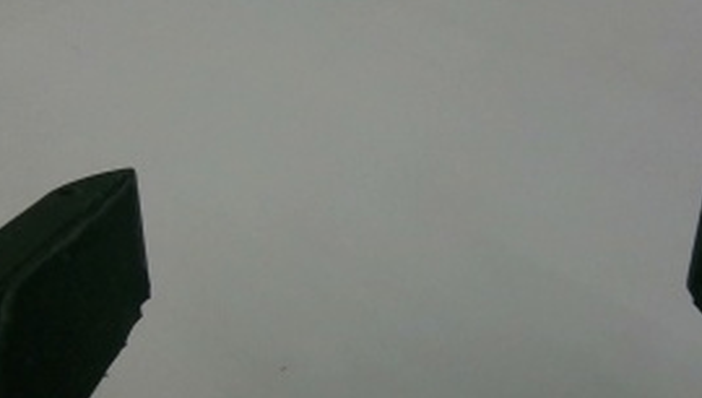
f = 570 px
[INFO] z offset pixel (341,50) from pixel (612,193): 0.062 metres
[INFO] depth reading for pixel (635,391): 0.154 metres
[INFO] depth of pixel (224,19): 0.282 metres
